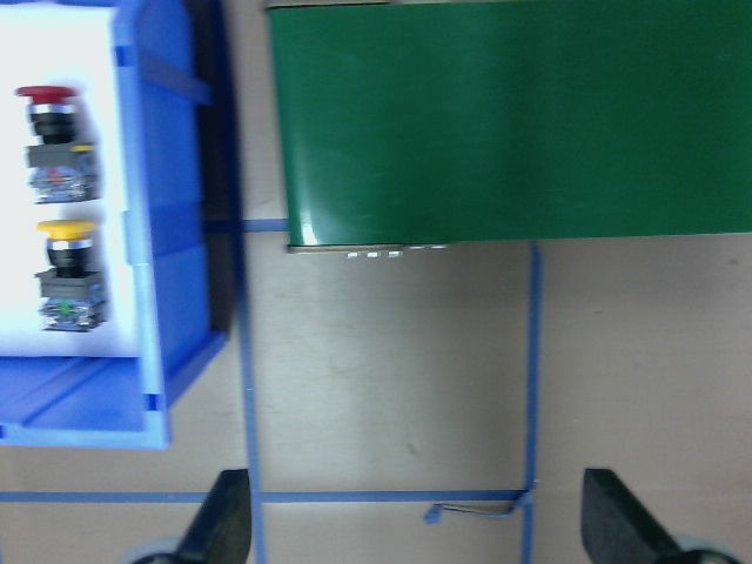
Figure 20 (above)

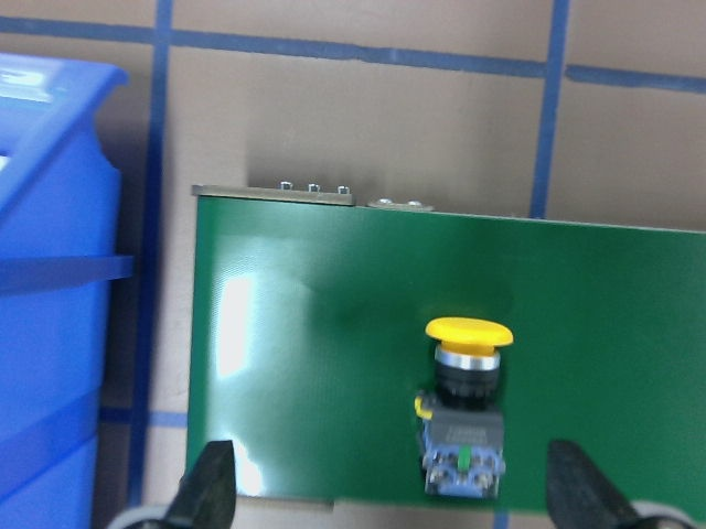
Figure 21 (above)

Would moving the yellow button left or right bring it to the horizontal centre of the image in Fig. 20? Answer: Right.
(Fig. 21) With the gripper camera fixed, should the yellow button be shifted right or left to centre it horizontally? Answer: Left.
